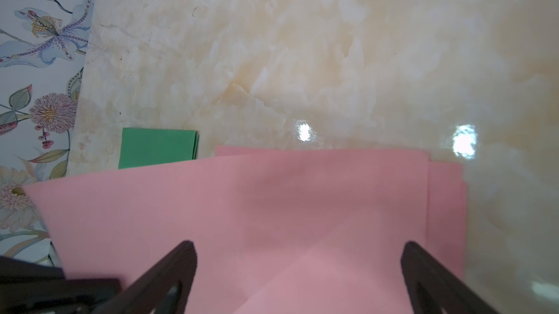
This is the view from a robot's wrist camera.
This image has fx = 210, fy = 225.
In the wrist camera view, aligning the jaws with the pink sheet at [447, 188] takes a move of 3 inches to the right and 1 inch up.
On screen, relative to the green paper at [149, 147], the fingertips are lower.
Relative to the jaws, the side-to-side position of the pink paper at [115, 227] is 4 inches to the left.
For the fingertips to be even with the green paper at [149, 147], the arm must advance 7 inches.
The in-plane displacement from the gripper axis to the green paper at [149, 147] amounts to 8 inches to the left and 2 inches down.
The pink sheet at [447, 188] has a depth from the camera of 4 inches.
